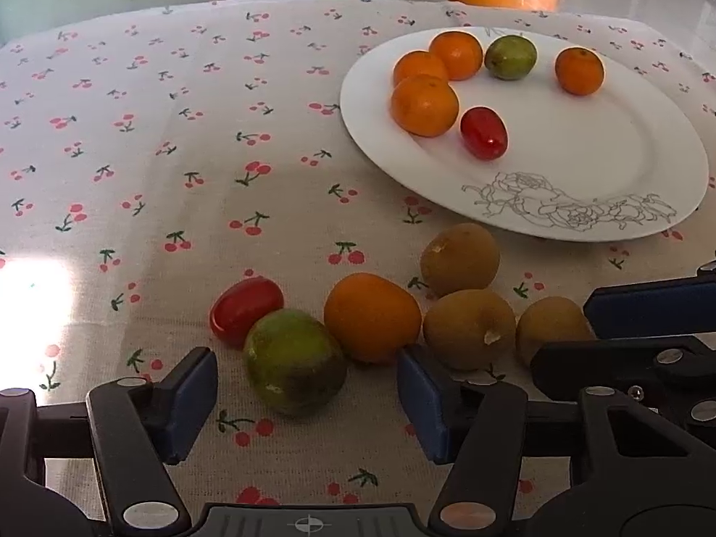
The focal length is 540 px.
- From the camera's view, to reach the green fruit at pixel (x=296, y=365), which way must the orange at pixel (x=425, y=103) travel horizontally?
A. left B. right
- A
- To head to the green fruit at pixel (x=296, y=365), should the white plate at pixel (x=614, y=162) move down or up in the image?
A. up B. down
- B
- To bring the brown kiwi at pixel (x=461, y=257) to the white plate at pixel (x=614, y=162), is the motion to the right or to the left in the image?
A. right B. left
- A
